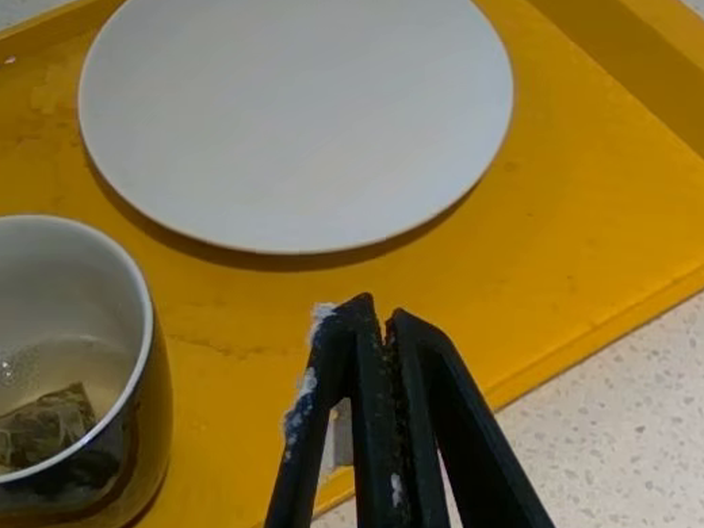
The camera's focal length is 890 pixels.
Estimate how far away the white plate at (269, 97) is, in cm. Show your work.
Actual size ≈ 20.4 cm
Opposite edges: (76, 97), (515, 97)
Apparent size = 515 − 76 = 439 px
Depth = focal length × actual size ÷ apparent size = 890 × 20.4 ÷ 439 = 41.4 cm
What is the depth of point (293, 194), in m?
0.394
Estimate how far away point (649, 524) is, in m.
0.328
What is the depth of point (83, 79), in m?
0.415
